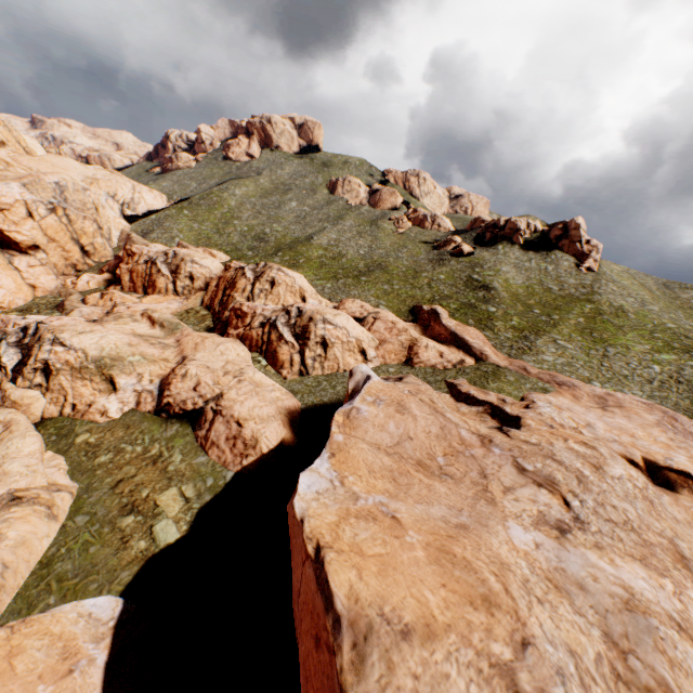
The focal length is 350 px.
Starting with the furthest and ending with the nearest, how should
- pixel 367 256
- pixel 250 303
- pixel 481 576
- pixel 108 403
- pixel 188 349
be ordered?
pixel 367 256
pixel 250 303
pixel 188 349
pixel 108 403
pixel 481 576

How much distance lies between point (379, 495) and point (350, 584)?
19.3ft

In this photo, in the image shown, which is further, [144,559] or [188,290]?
[188,290]

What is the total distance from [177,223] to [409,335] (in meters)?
65.3

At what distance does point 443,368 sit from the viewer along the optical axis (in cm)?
4006

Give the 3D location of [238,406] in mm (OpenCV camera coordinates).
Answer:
(-9318, 5198, 29969)

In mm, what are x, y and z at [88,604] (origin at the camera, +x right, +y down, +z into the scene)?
(-12950, 12950, 17375)

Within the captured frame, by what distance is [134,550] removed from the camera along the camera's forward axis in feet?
69.6

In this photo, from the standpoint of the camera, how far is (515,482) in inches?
753

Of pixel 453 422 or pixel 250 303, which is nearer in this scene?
pixel 453 422

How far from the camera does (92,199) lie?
65188 mm

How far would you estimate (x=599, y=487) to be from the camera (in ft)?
61.8

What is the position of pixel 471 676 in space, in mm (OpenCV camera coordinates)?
(3511, 9255, 9727)

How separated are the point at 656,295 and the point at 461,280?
3654 cm

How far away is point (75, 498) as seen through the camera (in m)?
24.4

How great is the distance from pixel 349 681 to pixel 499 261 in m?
70.7

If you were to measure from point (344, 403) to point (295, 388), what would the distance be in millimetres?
10667

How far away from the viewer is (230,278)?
53562mm

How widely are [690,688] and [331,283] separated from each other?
190 feet

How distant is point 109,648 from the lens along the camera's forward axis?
16.0 meters

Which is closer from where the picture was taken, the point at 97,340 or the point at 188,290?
the point at 97,340

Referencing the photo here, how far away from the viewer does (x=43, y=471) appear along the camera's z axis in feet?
81.4

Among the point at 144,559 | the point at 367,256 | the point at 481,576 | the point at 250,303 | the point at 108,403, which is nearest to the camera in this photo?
the point at 481,576
